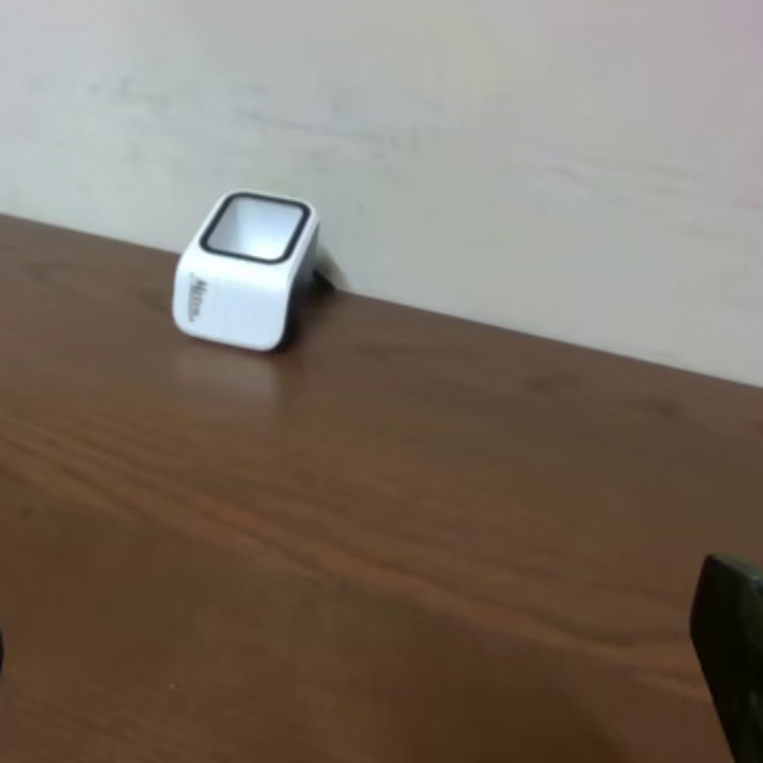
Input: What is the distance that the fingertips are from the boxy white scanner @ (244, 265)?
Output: around 16.5 inches
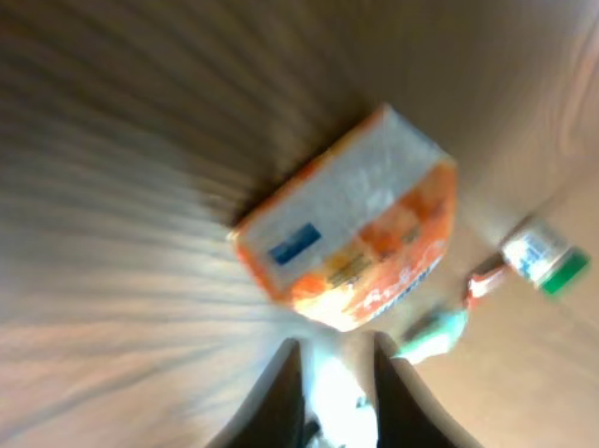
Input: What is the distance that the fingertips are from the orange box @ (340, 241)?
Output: around 1.2 inches
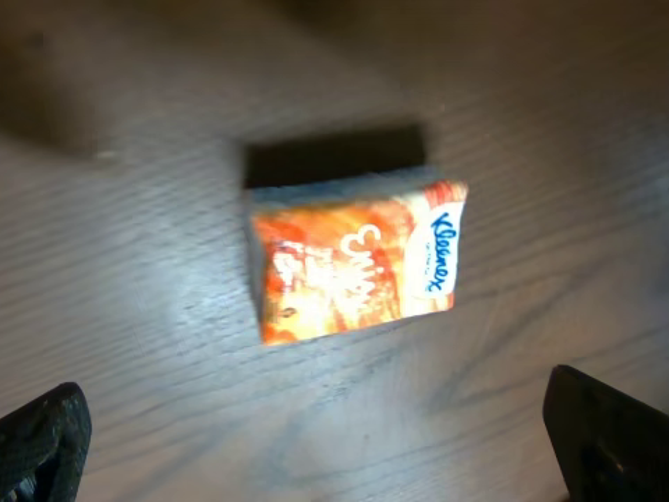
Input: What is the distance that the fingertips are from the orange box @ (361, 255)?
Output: around 2.5 inches
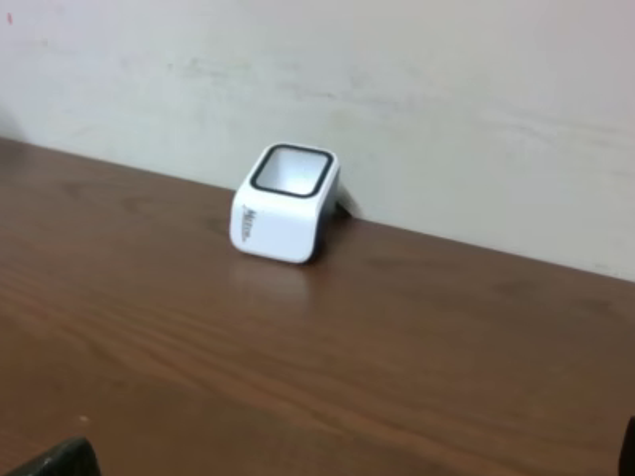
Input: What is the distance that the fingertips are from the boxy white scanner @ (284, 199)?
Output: around 16.5 inches
